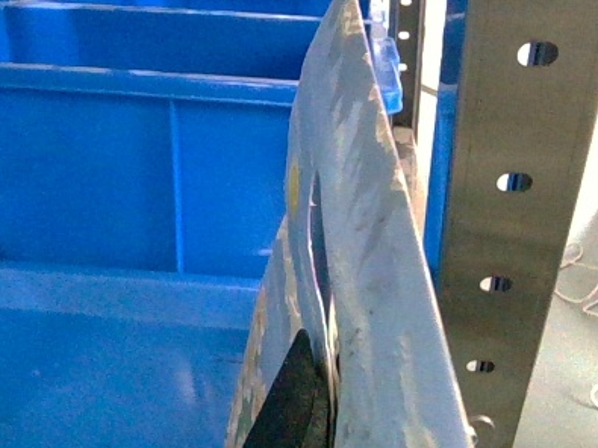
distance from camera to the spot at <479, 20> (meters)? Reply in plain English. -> 0.193m, roughly.
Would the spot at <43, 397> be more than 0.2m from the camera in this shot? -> Yes
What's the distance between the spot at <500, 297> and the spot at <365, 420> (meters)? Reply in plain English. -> The distance is about 0.198m.
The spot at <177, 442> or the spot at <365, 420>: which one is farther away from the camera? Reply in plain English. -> The farther one is the spot at <177, 442>.
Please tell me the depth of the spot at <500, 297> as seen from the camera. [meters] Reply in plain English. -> Roughly 0.254m from the viewpoint.
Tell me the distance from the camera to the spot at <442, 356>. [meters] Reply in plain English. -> 0.070m, roughly.
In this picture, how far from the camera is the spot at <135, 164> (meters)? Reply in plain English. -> I'd estimate 0.410m.
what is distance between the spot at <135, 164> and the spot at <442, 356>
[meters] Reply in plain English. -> It comes to 0.367m.
